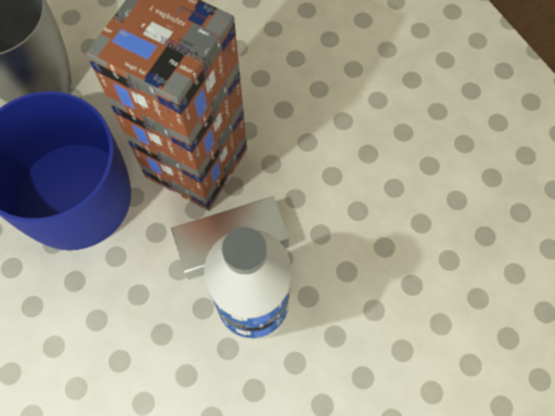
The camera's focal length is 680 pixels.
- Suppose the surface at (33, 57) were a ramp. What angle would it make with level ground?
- 89 deg
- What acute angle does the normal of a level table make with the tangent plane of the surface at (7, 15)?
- 5 deg
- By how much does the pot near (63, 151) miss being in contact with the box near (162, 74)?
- 1.1 cm
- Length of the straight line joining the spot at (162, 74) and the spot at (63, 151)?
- 26.2 cm
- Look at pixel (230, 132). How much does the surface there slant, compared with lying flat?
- 90 deg
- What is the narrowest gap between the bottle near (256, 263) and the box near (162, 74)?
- 7.1 cm
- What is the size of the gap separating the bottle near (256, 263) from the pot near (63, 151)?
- 11.5 cm
